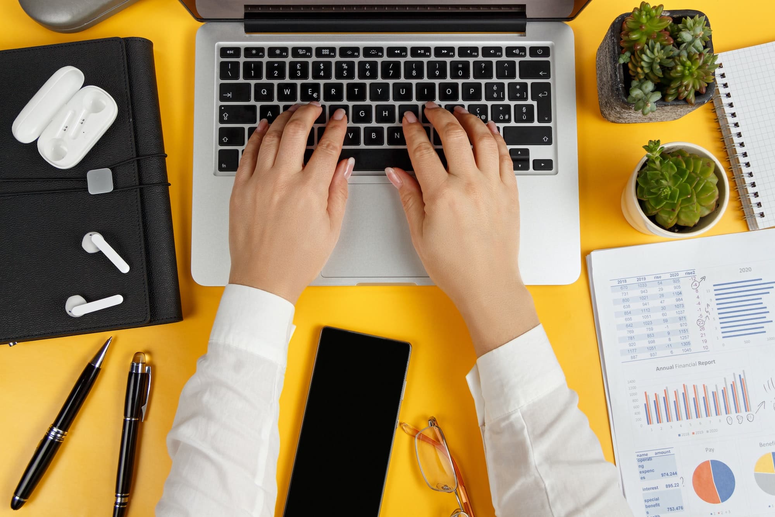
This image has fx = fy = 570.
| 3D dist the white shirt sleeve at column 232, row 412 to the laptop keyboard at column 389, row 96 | 274 millimetres |
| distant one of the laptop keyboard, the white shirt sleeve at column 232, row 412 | the laptop keyboard |
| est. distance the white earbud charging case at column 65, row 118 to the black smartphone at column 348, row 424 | 337 millimetres |
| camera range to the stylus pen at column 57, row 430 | 466 millimetres |
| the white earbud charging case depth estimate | 460 millimetres |
